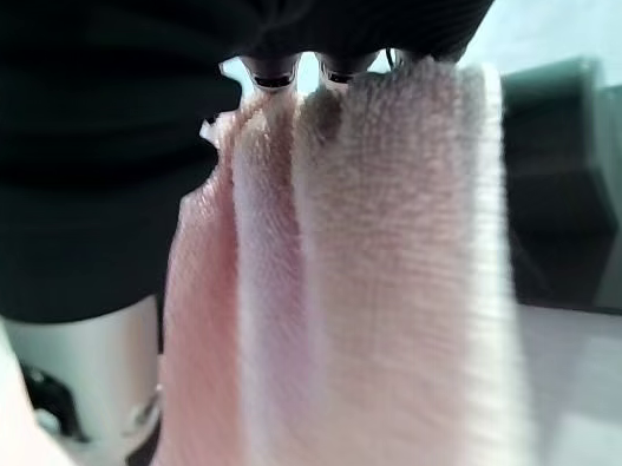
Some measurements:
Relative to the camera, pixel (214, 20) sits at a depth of 6.3 cm.
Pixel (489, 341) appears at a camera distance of 8.7 cm.
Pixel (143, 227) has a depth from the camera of 7.1 cm.
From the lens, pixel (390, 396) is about 9.5 cm away.
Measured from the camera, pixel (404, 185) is 9.9 cm away.
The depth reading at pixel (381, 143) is 9.8 cm.
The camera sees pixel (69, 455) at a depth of 7.8 cm.
